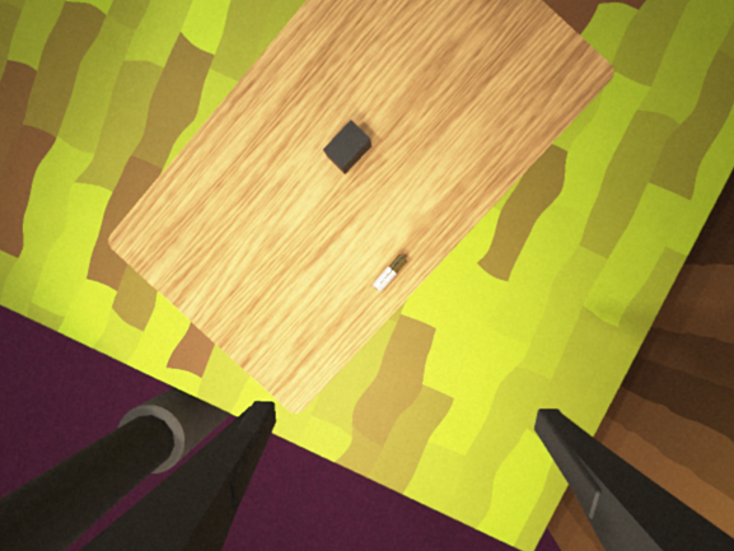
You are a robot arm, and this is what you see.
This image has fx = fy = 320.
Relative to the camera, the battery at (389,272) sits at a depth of 386 millimetres.
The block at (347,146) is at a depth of 378 millimetres.
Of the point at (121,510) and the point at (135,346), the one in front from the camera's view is the point at (135,346).
